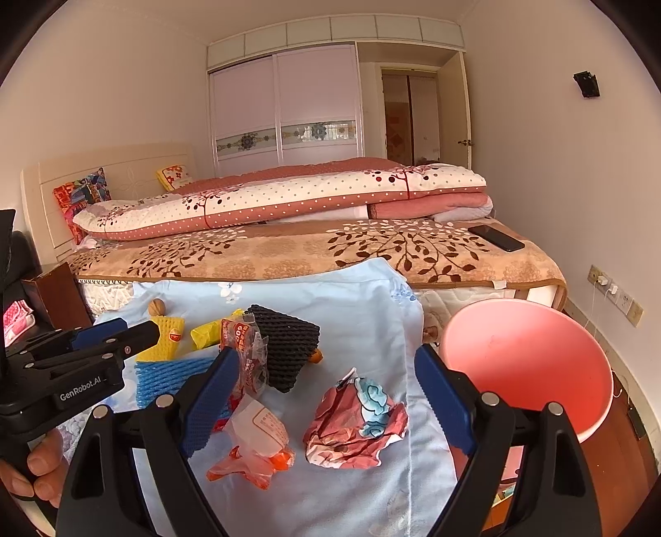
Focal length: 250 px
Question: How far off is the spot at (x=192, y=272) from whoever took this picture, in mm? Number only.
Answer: 526

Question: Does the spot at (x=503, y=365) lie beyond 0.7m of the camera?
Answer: No

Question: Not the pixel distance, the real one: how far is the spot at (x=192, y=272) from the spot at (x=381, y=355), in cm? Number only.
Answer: 46.1

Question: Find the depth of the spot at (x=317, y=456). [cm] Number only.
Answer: 14.6

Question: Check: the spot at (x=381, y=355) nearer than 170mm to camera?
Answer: No

